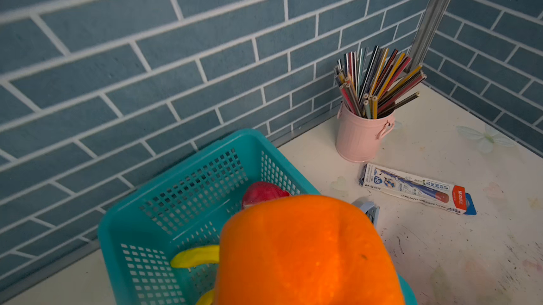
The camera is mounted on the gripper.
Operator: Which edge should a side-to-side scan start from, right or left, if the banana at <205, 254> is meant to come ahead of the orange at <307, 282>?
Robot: left
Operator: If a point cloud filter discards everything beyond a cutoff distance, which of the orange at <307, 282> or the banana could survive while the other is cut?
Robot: the orange
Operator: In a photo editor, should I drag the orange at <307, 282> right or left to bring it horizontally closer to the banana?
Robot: left
